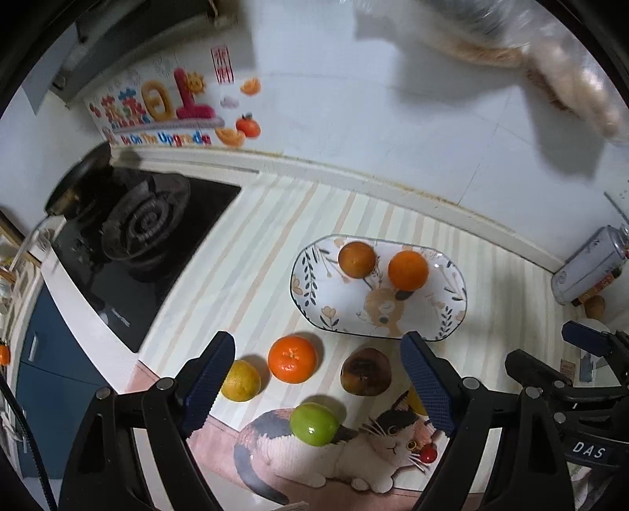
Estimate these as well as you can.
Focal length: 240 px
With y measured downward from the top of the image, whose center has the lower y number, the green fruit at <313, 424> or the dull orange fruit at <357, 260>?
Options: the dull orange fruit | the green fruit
the dull orange fruit

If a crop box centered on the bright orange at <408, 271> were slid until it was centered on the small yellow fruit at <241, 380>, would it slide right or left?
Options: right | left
left

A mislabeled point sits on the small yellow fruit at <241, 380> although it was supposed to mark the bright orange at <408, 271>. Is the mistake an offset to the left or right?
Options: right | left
left

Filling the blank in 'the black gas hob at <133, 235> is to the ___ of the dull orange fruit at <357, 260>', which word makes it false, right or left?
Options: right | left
right

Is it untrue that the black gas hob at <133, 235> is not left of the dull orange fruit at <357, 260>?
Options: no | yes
yes

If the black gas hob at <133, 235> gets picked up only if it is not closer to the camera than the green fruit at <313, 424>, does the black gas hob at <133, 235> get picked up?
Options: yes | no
yes

